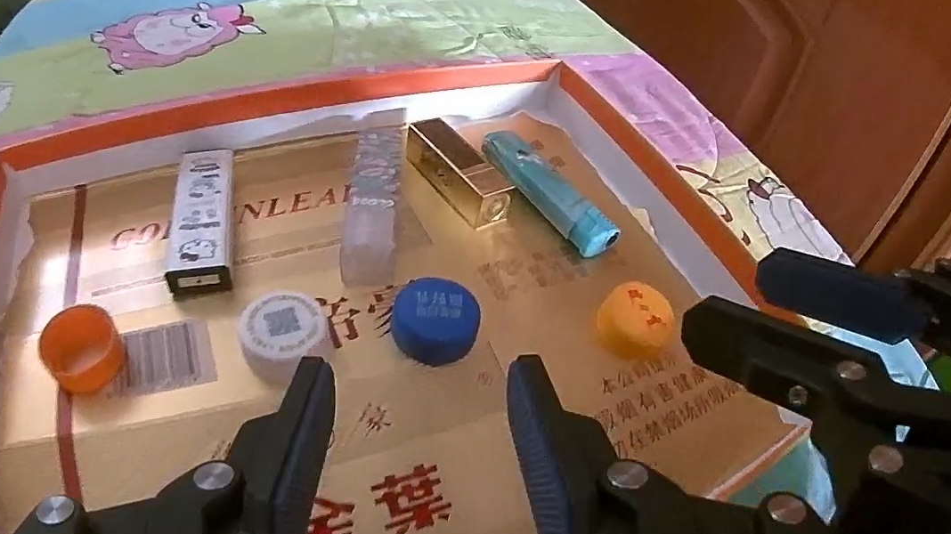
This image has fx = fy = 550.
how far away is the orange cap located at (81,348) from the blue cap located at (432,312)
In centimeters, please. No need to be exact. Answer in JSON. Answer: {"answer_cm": 12}
